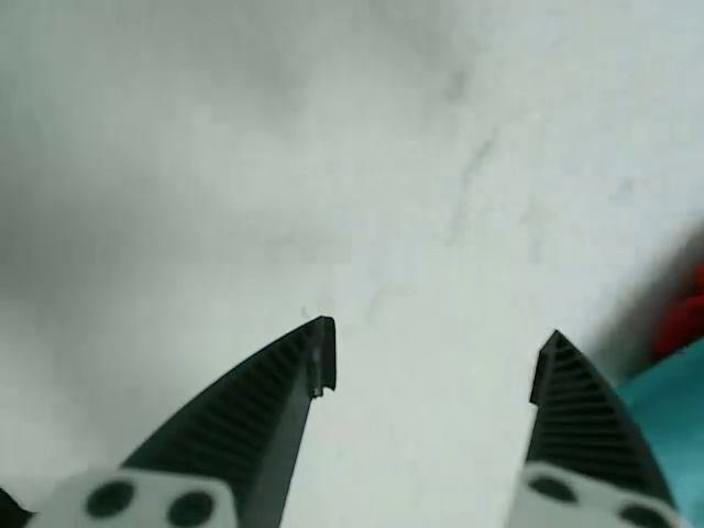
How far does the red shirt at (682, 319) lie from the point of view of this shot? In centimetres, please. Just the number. 18.0
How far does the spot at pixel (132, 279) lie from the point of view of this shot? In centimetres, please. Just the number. 18.5
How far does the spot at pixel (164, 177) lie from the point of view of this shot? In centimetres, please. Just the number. 17.2
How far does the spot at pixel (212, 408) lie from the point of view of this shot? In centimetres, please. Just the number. 9.5
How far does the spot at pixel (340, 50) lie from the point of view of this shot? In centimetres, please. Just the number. 15.8
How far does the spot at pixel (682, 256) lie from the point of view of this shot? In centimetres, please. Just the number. 18.2
